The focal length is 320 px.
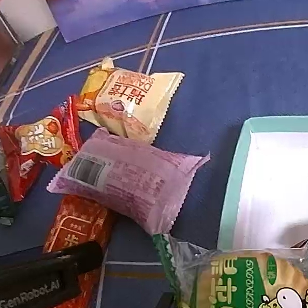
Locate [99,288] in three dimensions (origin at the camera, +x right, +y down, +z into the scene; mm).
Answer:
(-42, 91, 209)

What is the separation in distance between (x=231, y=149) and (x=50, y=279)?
0.492 ft

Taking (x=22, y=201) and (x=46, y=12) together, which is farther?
(x=46, y=12)

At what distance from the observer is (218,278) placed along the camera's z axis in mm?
98

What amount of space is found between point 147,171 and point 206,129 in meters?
0.068

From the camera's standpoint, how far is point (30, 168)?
256mm

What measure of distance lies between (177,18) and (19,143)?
221mm

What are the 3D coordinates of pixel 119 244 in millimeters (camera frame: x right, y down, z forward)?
(-26, 63, 220)

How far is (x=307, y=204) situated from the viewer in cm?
17.3

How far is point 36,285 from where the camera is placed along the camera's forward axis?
0.120m

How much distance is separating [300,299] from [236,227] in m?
0.084

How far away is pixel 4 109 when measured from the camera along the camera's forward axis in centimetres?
41.8

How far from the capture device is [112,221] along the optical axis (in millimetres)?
227

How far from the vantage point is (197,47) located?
1.003 feet

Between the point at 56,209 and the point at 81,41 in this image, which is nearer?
the point at 56,209

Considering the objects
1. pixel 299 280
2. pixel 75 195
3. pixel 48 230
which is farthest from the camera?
pixel 48 230

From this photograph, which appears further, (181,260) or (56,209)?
(56,209)

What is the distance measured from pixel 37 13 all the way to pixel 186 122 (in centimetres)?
40.3

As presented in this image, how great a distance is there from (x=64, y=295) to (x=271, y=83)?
21.2cm

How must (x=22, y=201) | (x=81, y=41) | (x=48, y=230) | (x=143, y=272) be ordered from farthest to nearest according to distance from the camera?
(x=81, y=41)
(x=22, y=201)
(x=48, y=230)
(x=143, y=272)

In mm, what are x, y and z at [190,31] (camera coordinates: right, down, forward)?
(32, -133, 327)

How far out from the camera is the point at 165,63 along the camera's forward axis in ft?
1.015

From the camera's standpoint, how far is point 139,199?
0.191 meters
